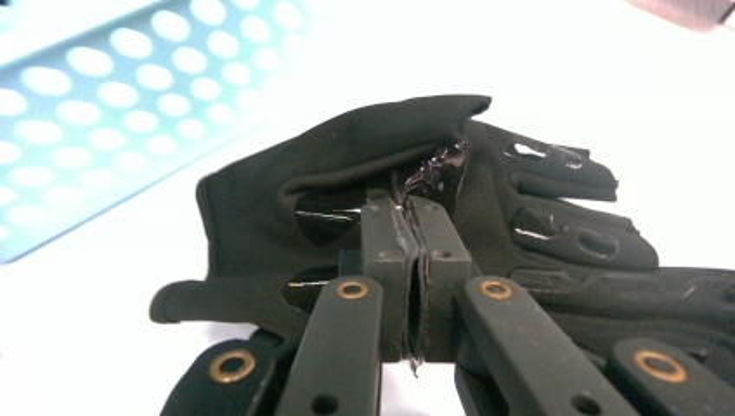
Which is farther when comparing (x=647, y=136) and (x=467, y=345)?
(x=647, y=136)

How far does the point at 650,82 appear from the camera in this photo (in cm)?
20.5

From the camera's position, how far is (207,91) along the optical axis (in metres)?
0.170

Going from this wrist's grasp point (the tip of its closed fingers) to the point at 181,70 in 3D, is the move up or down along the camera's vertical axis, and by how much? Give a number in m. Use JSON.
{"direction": "up", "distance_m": 0.064}

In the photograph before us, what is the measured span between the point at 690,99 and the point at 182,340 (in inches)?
10.68

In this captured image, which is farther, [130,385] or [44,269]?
[44,269]

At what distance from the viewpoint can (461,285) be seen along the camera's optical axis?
0.076m

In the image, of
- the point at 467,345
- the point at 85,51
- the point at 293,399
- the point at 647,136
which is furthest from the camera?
the point at 647,136

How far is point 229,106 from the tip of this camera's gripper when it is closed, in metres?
0.116

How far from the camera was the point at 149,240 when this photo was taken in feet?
0.558

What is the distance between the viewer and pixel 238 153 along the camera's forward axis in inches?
7.51

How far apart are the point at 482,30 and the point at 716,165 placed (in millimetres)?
139

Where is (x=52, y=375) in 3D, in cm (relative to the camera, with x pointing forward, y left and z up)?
(14.3, 12.0, -6.4)

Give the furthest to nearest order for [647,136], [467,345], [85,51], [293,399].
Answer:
[647,136]
[85,51]
[467,345]
[293,399]

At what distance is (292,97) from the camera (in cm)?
20.0

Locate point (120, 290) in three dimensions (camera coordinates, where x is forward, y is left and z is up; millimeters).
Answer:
(159, 105, -35)

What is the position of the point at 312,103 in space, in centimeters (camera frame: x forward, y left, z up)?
(20.5, 2.9, 5.7)

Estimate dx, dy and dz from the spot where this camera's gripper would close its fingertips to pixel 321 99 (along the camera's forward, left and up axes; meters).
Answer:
(0.094, 0.034, 0.066)

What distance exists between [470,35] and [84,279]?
0.239m

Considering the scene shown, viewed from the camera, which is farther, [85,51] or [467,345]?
[85,51]

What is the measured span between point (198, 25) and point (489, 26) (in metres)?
0.169

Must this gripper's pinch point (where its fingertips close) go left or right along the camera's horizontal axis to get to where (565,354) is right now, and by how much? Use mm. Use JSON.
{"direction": "right", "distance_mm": 20}

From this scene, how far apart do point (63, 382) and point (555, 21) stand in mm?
309

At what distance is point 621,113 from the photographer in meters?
0.193

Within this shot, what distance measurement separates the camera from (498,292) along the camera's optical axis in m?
0.071

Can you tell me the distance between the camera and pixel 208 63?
6.31 inches

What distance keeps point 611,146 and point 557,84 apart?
4.7 centimetres
